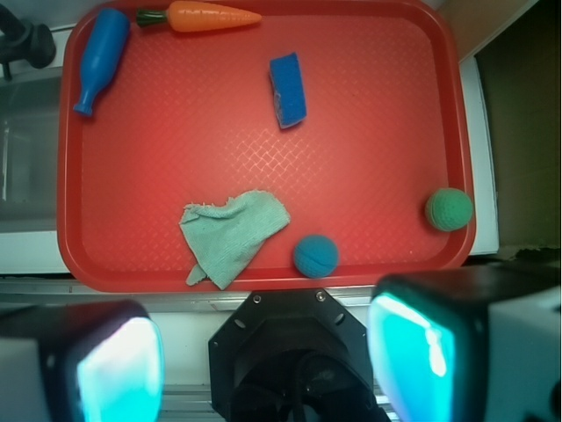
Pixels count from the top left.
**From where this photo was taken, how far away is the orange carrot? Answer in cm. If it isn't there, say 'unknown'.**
28.0 cm.

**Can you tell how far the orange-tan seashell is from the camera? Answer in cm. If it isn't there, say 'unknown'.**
unknown

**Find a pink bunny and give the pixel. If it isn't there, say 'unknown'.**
unknown

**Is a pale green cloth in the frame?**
Yes.

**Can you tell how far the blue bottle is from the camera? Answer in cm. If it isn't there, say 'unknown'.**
27.0 cm.

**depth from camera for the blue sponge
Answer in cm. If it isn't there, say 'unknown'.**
27.3 cm.

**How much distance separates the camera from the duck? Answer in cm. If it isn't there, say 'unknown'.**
unknown

